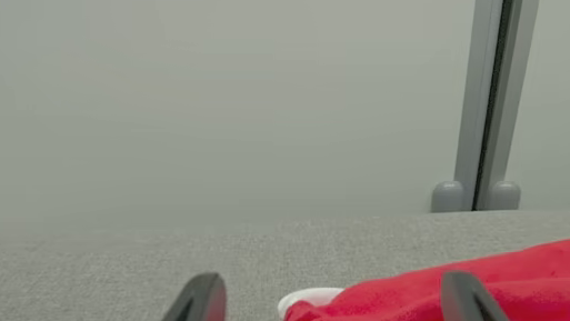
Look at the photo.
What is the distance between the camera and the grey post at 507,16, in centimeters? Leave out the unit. 61
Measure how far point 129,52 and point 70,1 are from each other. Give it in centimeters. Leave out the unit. 7
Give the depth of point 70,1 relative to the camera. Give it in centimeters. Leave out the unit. 60
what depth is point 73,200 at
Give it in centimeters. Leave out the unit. 69
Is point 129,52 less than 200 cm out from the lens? Yes
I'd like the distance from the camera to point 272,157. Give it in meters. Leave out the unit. 0.66
